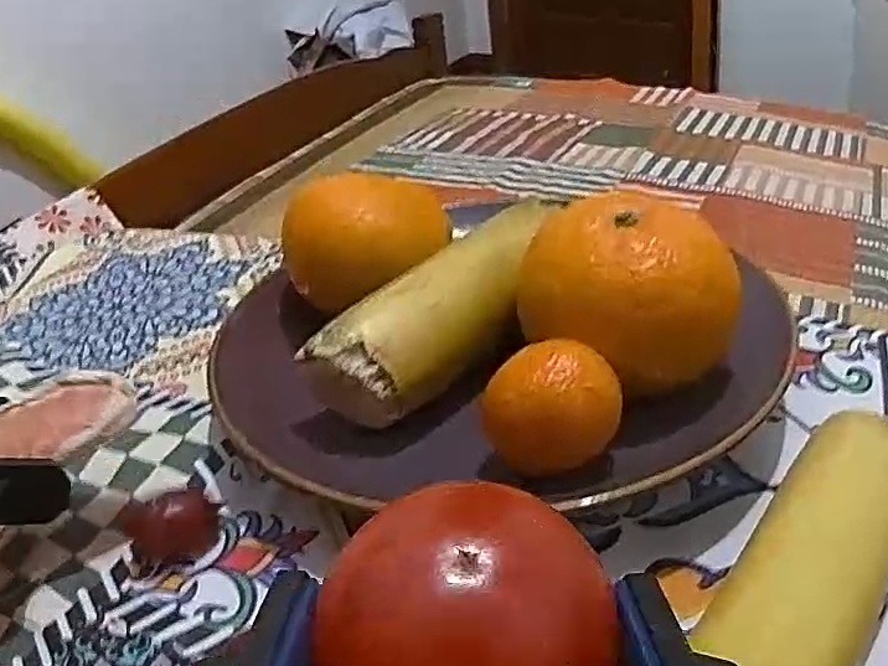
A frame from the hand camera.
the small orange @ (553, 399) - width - 3.6 cm
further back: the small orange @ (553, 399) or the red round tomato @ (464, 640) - the small orange
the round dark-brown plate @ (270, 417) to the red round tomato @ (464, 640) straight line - 14.9 cm
